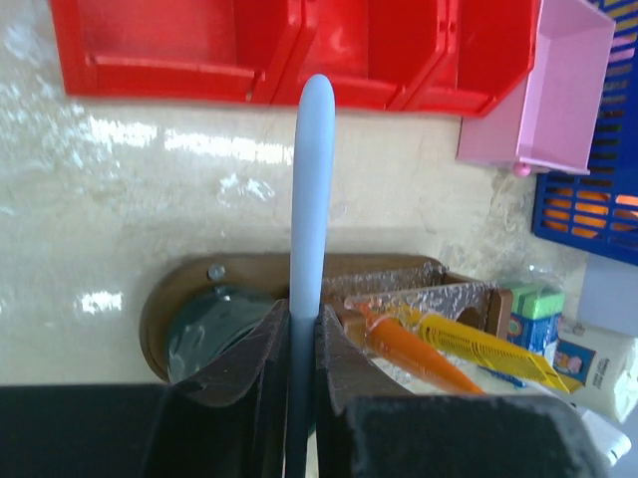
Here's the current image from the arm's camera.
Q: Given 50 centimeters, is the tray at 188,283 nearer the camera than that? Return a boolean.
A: True
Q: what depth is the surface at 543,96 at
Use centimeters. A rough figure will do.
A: Around 49 centimeters
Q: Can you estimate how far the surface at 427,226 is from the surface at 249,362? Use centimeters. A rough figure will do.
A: Around 37 centimeters
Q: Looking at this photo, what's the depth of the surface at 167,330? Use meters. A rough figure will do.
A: Around 0.25 meters
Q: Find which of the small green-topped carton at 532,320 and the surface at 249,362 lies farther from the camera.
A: The small green-topped carton at 532,320
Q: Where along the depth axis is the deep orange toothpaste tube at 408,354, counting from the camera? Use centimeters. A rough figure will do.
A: Around 25 centimeters
